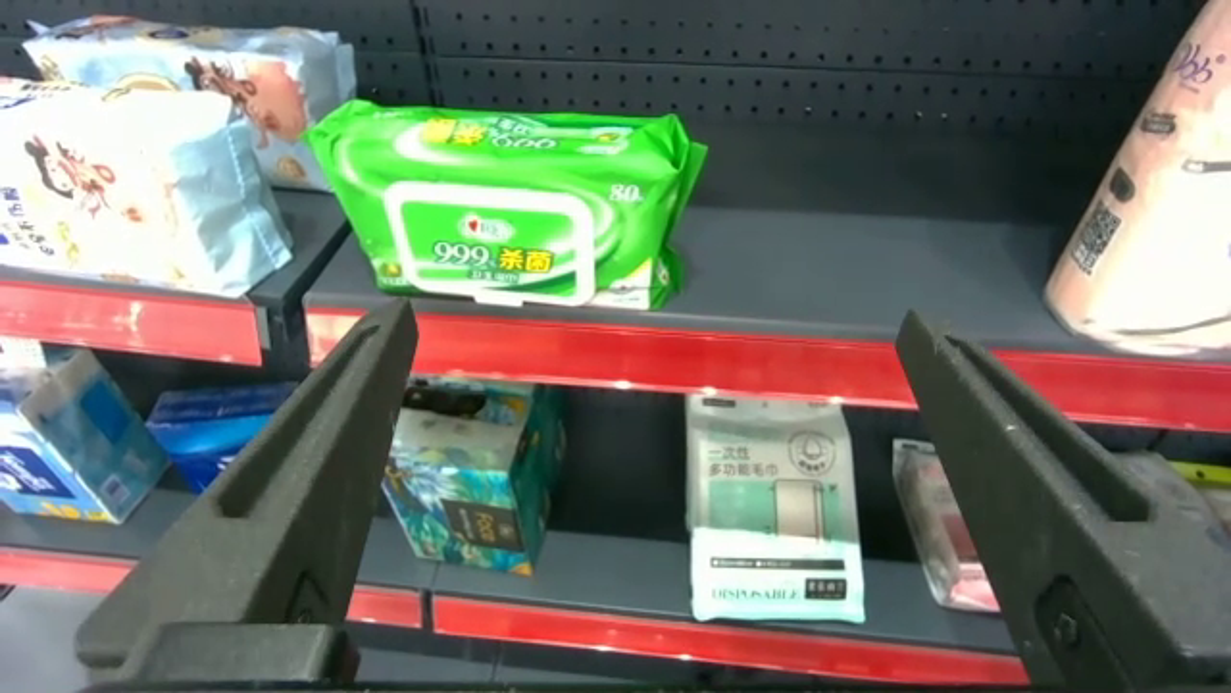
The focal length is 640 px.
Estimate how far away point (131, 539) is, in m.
0.69
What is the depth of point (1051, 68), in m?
0.53
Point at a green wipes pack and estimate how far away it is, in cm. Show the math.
Position in the image: (514, 208)
Opposite edges: (498, 302), (507, 114)
Size in the image = sqrt((507 - 498)^2 + (302 - 114)^2) = 188 px
Actual size ≈ 10.4 cm
Distance = focal length * actual size / size in the image = 640 * 10.4 / 188 = 35.4 cm
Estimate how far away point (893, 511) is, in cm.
74.4
